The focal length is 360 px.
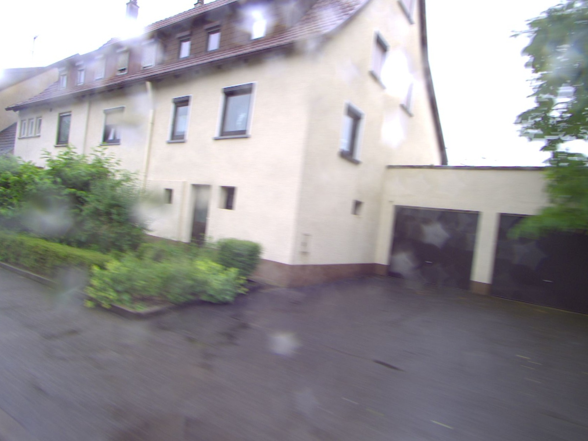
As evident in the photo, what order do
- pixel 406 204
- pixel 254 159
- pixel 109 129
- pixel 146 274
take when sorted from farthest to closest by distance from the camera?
pixel 109 129 → pixel 406 204 → pixel 254 159 → pixel 146 274

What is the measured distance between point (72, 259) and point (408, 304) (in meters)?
6.30

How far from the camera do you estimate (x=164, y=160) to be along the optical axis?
10.8 m

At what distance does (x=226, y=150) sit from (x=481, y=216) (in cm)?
707

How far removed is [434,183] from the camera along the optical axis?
10768 mm

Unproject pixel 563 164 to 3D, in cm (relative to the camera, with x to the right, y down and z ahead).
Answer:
(578, -116, 794)

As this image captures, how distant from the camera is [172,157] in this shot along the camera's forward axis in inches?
417

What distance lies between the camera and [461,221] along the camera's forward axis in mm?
10485

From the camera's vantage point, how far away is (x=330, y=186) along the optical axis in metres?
8.79

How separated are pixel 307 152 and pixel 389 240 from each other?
4.90 meters

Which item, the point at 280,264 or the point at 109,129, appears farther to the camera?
the point at 109,129

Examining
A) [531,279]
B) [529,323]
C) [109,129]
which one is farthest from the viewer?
[109,129]

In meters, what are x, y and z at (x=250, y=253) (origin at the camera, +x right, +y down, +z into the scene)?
(-0.81, 0.57, 6.63)

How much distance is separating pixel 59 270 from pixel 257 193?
425 cm

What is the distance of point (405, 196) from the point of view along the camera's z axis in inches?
443

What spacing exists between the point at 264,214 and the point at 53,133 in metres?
12.6

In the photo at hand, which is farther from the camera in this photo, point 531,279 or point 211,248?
point 531,279

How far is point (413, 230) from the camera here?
442 inches

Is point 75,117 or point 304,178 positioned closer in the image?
point 304,178

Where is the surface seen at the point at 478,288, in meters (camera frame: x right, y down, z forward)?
(4.99, 1.77, 9.86)

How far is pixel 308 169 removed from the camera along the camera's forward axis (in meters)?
7.96

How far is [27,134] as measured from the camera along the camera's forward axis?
1759 centimetres

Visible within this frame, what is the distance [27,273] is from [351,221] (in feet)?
23.7
